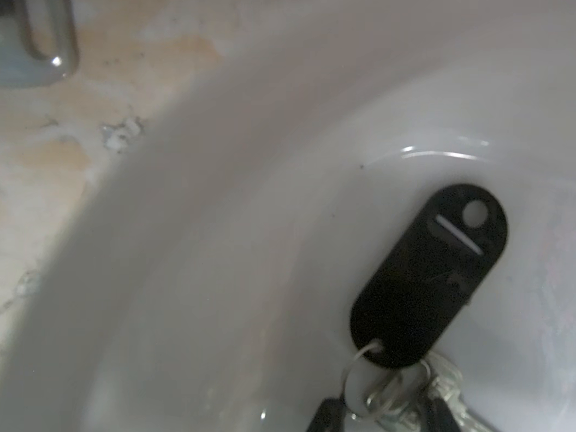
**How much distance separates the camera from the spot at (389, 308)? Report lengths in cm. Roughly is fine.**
The camera is 9 centimetres from the spot at (389, 308).

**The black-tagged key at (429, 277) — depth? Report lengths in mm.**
Its depth is about 86 millimetres.

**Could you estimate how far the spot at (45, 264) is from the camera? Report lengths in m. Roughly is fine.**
It's roughly 0.10 metres from the lens.

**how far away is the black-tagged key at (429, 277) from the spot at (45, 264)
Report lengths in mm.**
I'd say 91 millimetres.

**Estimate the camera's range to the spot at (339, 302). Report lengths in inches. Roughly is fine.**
Around 4 inches.

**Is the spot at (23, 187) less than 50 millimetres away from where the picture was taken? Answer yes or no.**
no

